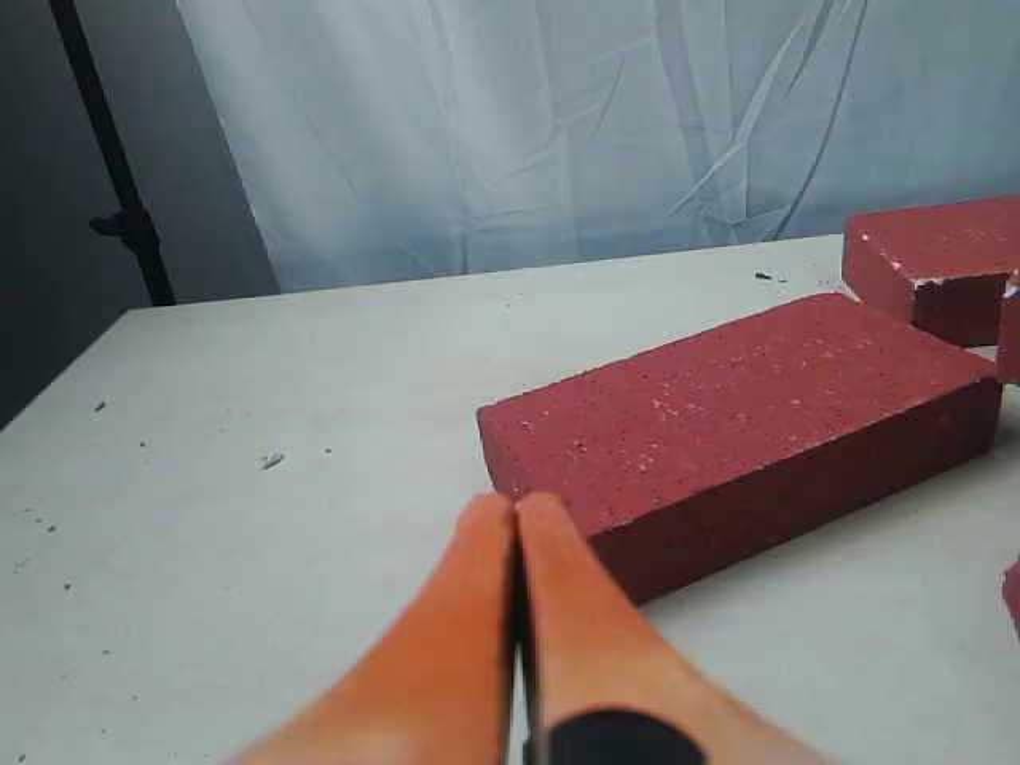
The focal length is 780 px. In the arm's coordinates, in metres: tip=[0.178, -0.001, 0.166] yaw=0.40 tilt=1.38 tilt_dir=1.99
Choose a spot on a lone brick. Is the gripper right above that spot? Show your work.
Lone brick: pixel (749, 421)
Going straight down, the gripper lands: below the picture
Error right in the picture: about 0.100 m
Error up in the picture: about 0.212 m
Picture right, in the arm's axes = (cos(yaw), sin(yaw)) = (cos(0.40), sin(0.40)) = (0.921, 0.389)
Picture up, in the arm's axes = (-sin(yaw), cos(yaw)) = (-0.389, 0.921)
Move = error right * picture right + error up * picture up = 0.100 * (0.921, 0.389) + 0.212 * (-0.389, 0.921) = (0.010, 0.234) m
Target = tip + move = (0.178, -0.001) + (0.010, 0.234) = (0.188, 0.233) m
Length of the move = sqrt(0.010^2 + 0.234^2) = 0.234 m
Lined up (within 0.02 m)? 0.234 >= 0.02, so no
